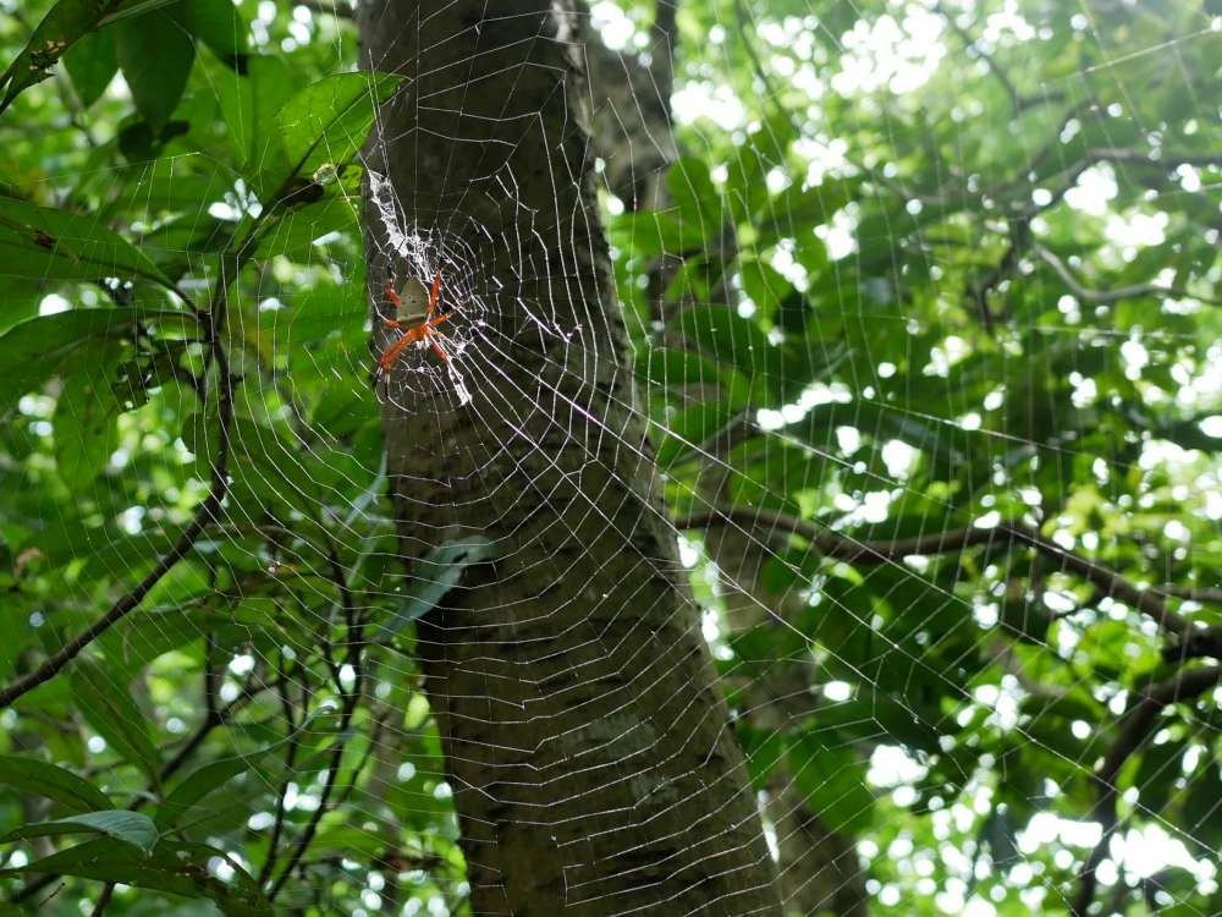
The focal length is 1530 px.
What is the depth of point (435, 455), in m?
0.989
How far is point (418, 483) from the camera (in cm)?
99.9
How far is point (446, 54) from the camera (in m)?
1.027
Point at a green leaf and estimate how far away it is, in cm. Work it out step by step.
Pixel: (87, 413)
Opposite edges: (76, 489), (98, 339)
Size in pixels = √((98 - 76)² + (489 - 339)²) = 152 px
Real size ≈ 11.0 cm
Distance = focal length · real size / size in pixels = 1530 · 11.0 / 152 = 110.7 cm
